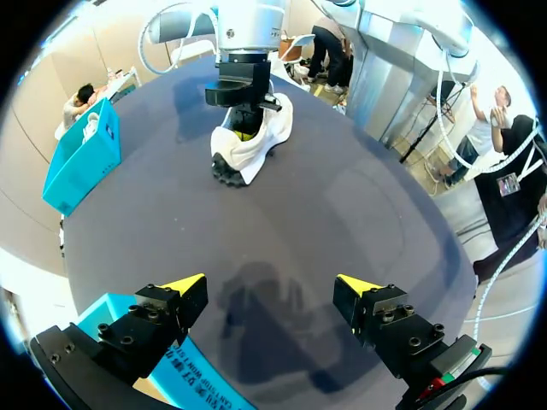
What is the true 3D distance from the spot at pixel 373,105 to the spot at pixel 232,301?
Around 0.844 m.
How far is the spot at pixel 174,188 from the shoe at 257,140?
Around 0.204 m.
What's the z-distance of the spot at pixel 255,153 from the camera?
Around 0.326 m.
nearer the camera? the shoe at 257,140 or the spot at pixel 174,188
The shoe at 257,140.
